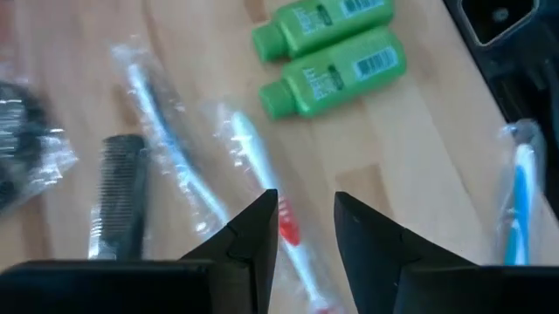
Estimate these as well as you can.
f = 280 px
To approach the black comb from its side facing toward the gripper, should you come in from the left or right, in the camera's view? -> right
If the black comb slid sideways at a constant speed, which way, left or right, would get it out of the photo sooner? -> left
